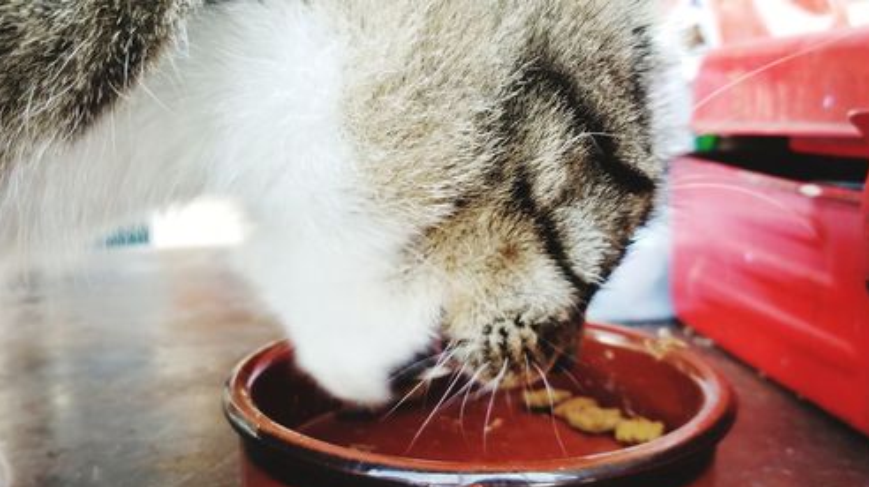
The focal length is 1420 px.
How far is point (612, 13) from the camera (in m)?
0.384
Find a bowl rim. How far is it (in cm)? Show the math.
Location: (502, 472)
Edge pixels: (241, 436), (728, 429)
Apparent span = sqrt((728 - 241)^2 + (436 - 429)^2) = 487 px
Real span: about 11.6 cm
Distance = focal length * real span / apparent span = 1420 * 11.6 / 487 = 33.8 cm
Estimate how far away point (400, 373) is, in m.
0.400
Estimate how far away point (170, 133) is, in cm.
37.9
